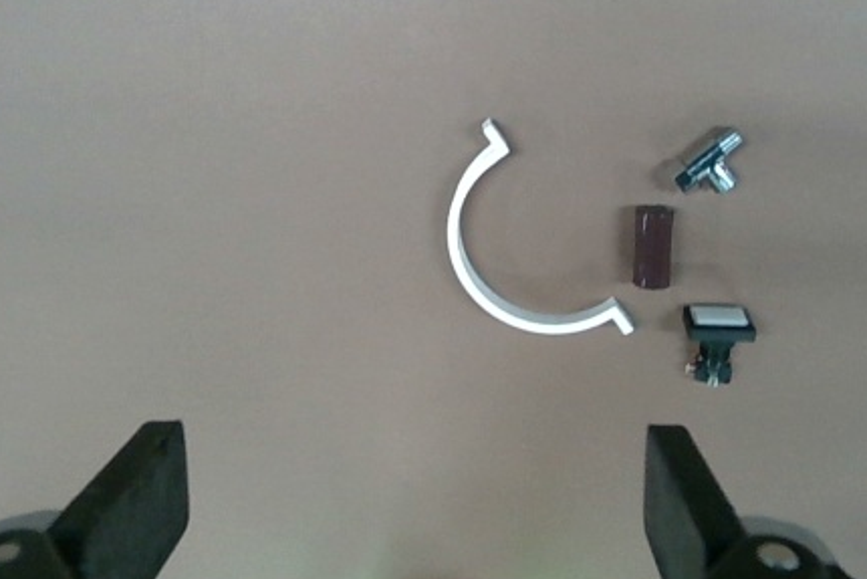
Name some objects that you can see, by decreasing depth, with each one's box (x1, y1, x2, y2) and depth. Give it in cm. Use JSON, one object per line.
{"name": "white curved plastic part", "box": [448, 119, 633, 335], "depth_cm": 61.4}
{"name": "black clamp", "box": [684, 305, 756, 387], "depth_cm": 59.5}
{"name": "dark brown cylinder", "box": [633, 206, 673, 288], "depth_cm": 59.2}

